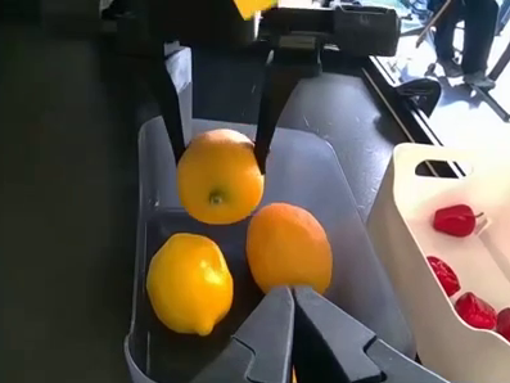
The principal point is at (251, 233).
- Please state where the lemon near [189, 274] is relative to the camera as three numbers (x, y, z) in meters, using axes x right, y down, z forward.
= (-0.039, 0.024, 0.241)
